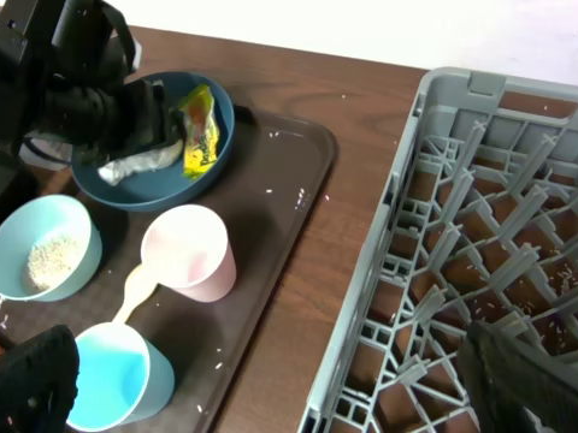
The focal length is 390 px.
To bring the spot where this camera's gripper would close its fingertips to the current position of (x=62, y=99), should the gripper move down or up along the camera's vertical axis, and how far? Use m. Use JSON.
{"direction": "up", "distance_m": 0.128}

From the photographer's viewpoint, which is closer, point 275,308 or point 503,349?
point 503,349

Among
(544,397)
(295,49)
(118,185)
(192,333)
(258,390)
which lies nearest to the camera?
(544,397)

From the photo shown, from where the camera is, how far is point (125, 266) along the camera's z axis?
0.418 metres

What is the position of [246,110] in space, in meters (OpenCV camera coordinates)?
(-0.055, -0.136, 0.495)

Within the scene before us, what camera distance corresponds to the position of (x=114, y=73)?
0.348 m

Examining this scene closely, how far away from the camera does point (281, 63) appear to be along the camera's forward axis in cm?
54.8

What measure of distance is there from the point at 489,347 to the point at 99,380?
333 millimetres

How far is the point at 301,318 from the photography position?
376 mm

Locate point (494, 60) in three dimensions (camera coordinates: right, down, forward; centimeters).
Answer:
(23.9, -18.2, 47.0)

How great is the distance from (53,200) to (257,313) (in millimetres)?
259

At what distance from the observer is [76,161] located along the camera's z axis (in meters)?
0.436

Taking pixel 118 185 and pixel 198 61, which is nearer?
pixel 118 185

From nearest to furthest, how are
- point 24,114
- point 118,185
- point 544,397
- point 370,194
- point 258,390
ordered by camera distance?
point 544,397, point 24,114, point 258,390, point 370,194, point 118,185

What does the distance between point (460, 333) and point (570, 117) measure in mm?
219

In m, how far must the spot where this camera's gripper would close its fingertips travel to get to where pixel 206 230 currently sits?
0.270

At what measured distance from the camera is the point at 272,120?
0.489 meters

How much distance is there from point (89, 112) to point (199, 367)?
0.821 ft

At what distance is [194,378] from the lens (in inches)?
14.04

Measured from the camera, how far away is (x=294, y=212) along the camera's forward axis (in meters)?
0.429

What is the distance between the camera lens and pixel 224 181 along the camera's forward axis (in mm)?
459

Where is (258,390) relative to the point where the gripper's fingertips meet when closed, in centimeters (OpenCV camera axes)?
(-2.1, 12.2, 25.5)

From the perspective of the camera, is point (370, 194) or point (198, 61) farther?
point (198, 61)

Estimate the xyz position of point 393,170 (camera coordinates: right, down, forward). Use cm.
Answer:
(8.5, -3.8, 32.8)

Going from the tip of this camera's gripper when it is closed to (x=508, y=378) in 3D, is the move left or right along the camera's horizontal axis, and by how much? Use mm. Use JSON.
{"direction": "right", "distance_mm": 51}

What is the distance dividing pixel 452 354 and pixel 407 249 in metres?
0.102

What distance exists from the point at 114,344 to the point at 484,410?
307 mm
